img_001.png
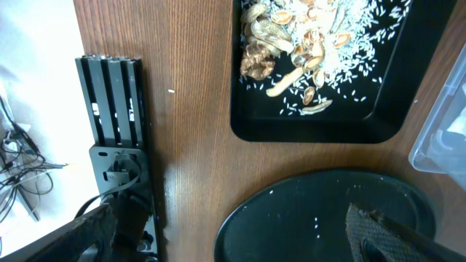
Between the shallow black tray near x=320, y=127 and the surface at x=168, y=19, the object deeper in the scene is the shallow black tray near x=320, y=127.
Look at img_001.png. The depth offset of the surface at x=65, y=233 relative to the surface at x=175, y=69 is -19.3 cm.
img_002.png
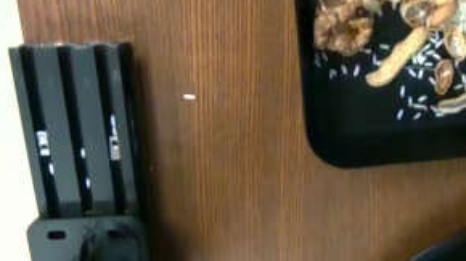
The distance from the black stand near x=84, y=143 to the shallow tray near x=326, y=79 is 14.8 cm.
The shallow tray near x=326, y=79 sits 31.9 cm from the camera.
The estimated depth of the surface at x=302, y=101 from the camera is 30.6 cm.
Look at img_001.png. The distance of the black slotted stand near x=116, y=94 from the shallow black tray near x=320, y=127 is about 23.7 cm.
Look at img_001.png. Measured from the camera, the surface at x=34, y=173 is 33.6 cm away.
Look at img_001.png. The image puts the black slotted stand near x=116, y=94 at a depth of 25.6 cm.
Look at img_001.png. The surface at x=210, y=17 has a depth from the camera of 23.5 cm.
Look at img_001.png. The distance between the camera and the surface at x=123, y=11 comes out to 23.2 cm.
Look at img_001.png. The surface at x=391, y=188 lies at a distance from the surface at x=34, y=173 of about 52.4 cm.
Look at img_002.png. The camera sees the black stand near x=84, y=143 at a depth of 32.8 cm.
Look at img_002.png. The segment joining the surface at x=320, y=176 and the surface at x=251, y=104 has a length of 6.6 cm.
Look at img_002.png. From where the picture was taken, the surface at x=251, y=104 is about 33.0 cm away.
